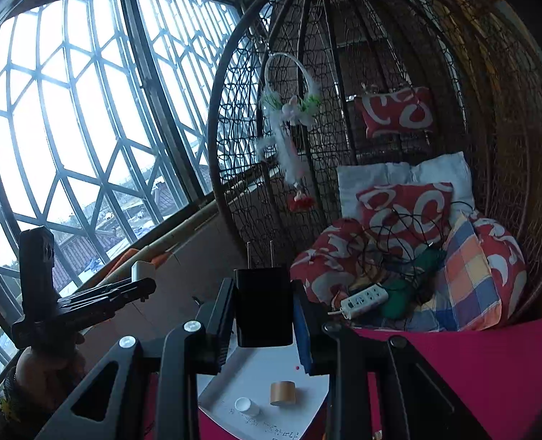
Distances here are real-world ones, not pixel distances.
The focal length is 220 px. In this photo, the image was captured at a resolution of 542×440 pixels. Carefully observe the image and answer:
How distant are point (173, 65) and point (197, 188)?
1.862 feet

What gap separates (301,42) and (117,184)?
0.70 m

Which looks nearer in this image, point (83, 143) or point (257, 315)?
point (257, 315)

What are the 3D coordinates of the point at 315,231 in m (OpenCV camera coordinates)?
(0.160, 0.042, 0.781)

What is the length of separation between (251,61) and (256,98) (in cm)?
11.4

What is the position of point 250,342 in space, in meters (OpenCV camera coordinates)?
(-0.011, 0.067, 0.106)

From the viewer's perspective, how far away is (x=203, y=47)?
2.754ft

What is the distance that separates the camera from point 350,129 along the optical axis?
2.539ft

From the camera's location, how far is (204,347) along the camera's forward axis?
0.233 feet

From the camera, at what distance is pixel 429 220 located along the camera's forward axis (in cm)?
59.7

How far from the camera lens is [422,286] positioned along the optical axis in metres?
0.48

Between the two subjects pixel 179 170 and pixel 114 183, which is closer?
pixel 114 183

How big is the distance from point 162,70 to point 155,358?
0.95m

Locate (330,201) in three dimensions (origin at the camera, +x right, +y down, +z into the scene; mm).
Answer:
(231, -72, 837)

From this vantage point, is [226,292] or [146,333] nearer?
[226,292]

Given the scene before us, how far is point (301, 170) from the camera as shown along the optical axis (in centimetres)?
57.0

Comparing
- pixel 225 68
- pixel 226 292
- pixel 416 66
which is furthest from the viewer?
pixel 416 66

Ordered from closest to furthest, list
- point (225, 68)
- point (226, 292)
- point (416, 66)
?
point (226, 292), point (225, 68), point (416, 66)

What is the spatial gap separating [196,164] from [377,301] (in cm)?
79.7

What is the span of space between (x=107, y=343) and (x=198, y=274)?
14.02 inches

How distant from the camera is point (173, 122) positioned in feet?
2.28

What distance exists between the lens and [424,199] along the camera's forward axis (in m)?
0.61

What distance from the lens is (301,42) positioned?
0.47 meters
